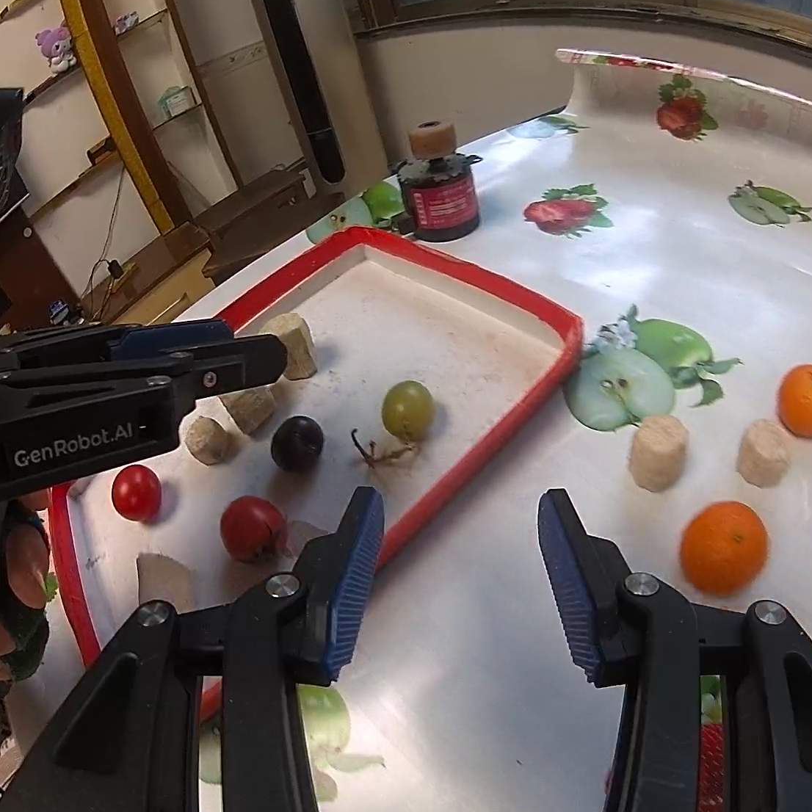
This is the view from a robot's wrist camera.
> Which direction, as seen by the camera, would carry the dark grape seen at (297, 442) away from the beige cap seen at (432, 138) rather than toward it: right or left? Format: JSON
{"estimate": "left"}
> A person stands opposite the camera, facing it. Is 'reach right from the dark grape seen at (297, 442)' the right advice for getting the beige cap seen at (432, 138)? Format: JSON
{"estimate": "no"}
